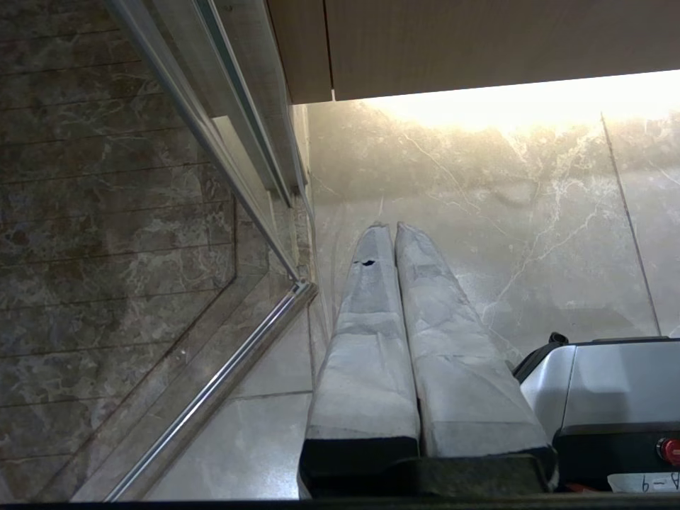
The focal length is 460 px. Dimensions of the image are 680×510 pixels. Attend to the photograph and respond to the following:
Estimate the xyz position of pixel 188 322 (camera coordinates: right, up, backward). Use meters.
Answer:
(-0.236, -0.106, -0.729)

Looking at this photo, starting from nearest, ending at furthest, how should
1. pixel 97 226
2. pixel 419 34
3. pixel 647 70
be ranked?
1. pixel 419 34
2. pixel 647 70
3. pixel 97 226

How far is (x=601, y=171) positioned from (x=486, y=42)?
396 mm

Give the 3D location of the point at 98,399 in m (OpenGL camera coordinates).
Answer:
(-0.362, -0.217, -0.699)

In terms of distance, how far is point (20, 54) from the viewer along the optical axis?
2.905ft

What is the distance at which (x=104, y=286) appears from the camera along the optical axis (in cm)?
75.0

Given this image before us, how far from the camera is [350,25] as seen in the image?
506 mm

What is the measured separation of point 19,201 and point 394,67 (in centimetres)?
66.3

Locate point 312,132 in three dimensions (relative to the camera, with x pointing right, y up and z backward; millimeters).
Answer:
(-52, 224, -856)

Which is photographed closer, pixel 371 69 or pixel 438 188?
pixel 371 69

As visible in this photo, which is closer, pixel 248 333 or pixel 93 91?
pixel 248 333

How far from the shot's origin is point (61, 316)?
737 millimetres

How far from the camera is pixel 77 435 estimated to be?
2.250 ft

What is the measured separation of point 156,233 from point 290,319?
26.5 centimetres

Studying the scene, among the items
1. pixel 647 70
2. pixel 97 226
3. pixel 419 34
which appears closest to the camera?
pixel 419 34

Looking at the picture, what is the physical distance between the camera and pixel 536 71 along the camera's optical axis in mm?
618

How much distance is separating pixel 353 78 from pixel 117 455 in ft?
2.042

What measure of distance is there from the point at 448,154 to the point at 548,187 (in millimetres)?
183

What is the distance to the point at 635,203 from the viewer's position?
788 mm

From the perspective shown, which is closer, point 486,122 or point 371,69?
point 371,69

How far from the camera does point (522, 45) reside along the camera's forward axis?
566 mm

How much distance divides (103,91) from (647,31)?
858mm

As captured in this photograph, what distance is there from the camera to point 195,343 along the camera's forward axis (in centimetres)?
72.0
